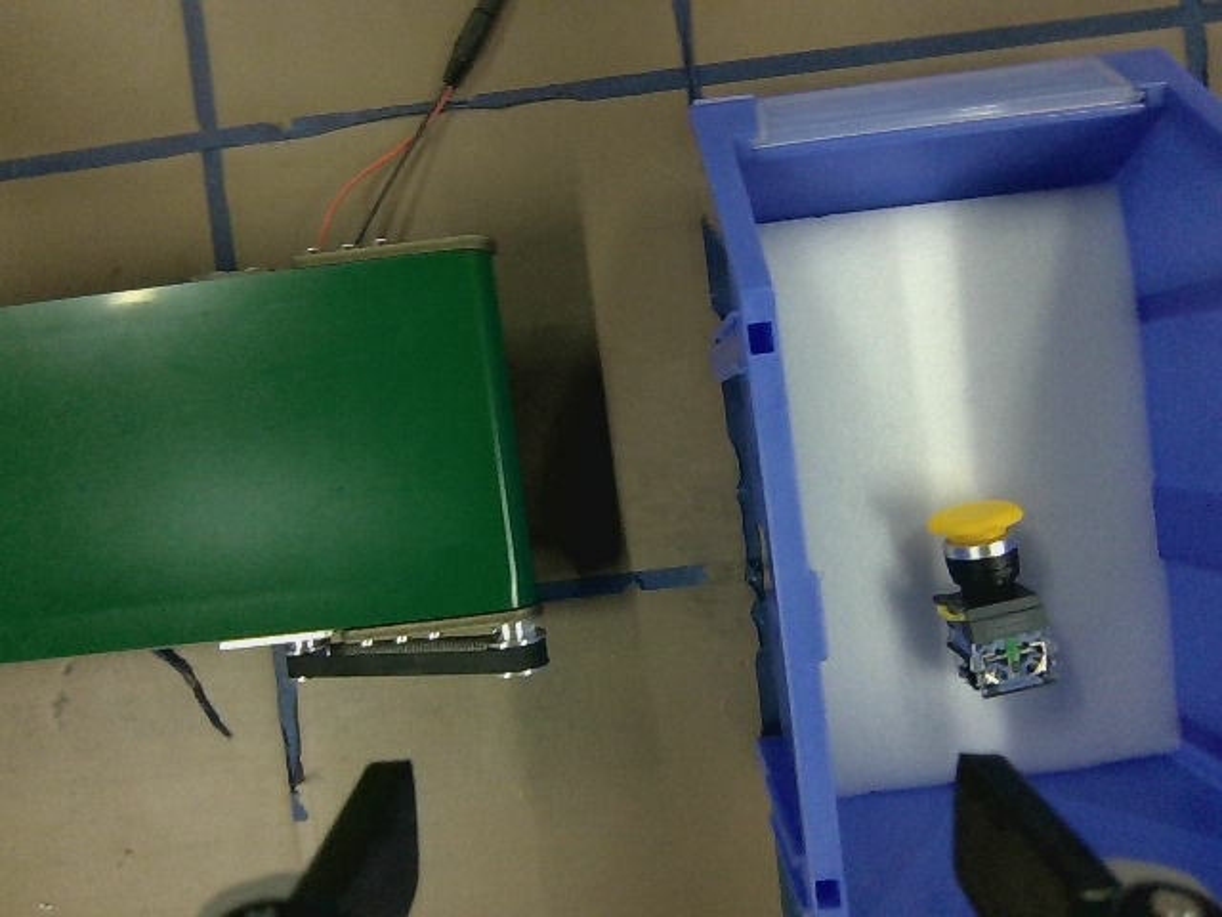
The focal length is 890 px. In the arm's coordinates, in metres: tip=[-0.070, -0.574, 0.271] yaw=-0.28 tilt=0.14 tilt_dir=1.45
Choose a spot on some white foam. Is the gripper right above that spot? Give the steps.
White foam: at (961, 348)
Spot straight below the gripper: (656, 591)
Error right in the image ≈ 0.138 m
Error up in the image ≈ 0.109 m
Image right, in the arm's axes = (cos(yaw), sin(yaw)) = (cos(-0.28), sin(-0.28)) = (0.961, -0.276)
Image up, in the arm's axes = (-sin(yaw), cos(yaw)) = (0.276, 0.961)
Move = error right × image right + error up × image up = 0.138 × (0.961, -0.276) + 0.109 × (0.276, 0.961) = (0.163, 0.067) m
New position = tip + move = (-0.070, -0.574) + (0.163, 0.067) = (0.093, -0.507) m
Length of the move = √(0.163² + 0.067²) = 0.176 m
Lined up (within 0.02 m)? 0.176 ≥ 0.02, so no
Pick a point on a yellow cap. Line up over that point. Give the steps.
Yellow cap: at (969, 524)
Spot straight below the gripper: (656, 591)
Error right in the image ≈ 0.131 m
Error up in the image ≈ 0.033 m
Image right, in the arm's axes = (cos(yaw), sin(yaw)) = (cos(-0.28), sin(-0.28)) = (0.961, -0.276)
Image up, in the arm's axes = (-sin(yaw), cos(yaw)) = (0.276, 0.961)
Move = error right × image right + error up × image up = 0.131 × (0.961, -0.276) + 0.033 × (0.276, 0.961) = (0.135, -0.004) m
New position = tip + move = (-0.070, -0.574) + (0.135, -0.004) = (0.065, -0.578) m
Length of the move = √(0.135² + (-0.004)²) = 0.135 m
Lined up already (within 0.02 m)? 0.135 ≥ 0.02, so no
